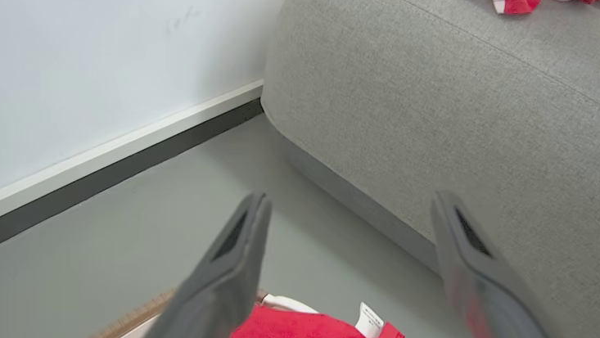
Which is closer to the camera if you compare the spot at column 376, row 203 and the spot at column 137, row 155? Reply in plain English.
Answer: The spot at column 376, row 203 is closer to the camera.
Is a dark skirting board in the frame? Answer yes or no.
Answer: Yes.
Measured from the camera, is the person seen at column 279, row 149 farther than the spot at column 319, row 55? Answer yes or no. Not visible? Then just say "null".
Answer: null
